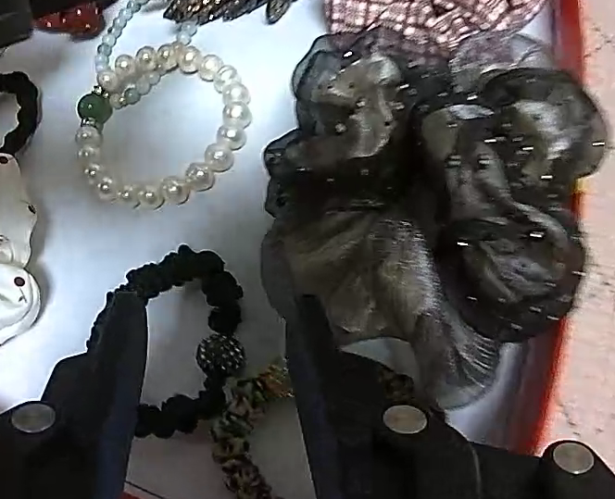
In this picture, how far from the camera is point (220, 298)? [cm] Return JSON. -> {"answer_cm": 16.8}
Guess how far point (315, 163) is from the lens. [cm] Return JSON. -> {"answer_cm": 14.7}
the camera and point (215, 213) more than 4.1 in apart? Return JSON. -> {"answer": true}
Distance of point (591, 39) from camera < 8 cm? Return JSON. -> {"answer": false}
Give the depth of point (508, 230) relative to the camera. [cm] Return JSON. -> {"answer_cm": 12.0}
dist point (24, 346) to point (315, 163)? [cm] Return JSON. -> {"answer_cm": 11.6}
